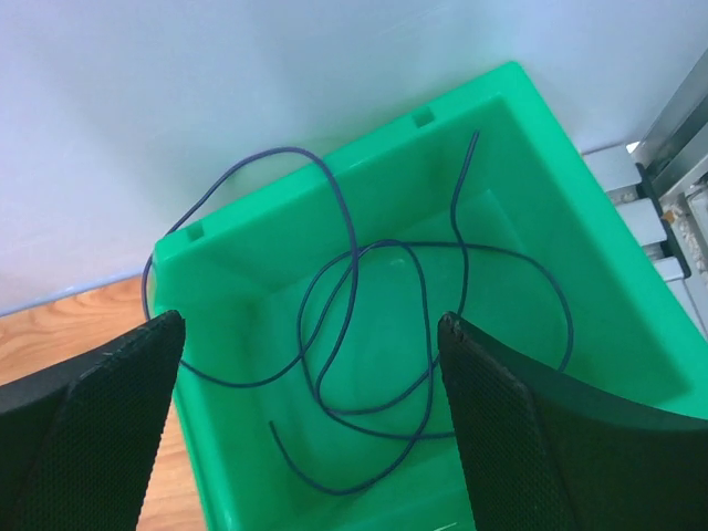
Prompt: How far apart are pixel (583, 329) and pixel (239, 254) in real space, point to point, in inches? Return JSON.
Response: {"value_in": 5}

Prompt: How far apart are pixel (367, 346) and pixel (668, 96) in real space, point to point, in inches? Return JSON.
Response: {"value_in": 7}

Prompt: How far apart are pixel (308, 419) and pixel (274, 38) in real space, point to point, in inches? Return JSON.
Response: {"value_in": 6}

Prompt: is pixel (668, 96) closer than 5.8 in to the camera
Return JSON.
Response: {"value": false}

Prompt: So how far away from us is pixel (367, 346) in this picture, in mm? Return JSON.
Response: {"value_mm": 222}

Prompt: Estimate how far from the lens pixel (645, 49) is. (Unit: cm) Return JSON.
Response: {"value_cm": 17}

